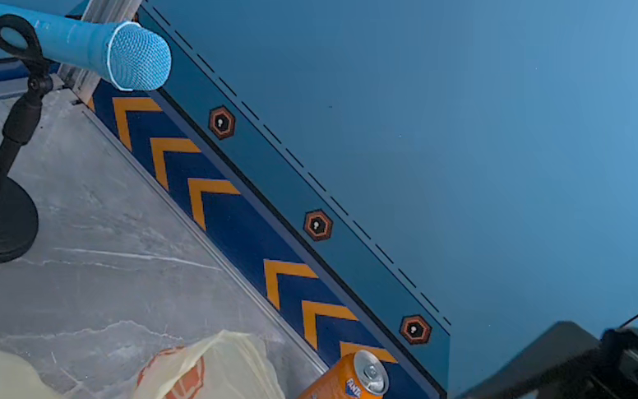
Prompt: Is pixel <521, 105> nearer than 40 cm to the camera or not?
Response: No

Prompt: Estimate the distance from the camera to pixel <210, 264>. No need to be exact.
Response: 76 cm

Prompt: Check whether the distance from the camera to pixel <10, 87> is below 100 cm.
Response: Yes

Prompt: Pixel <554, 99> — depth? No need to be exact.
Response: 67 cm

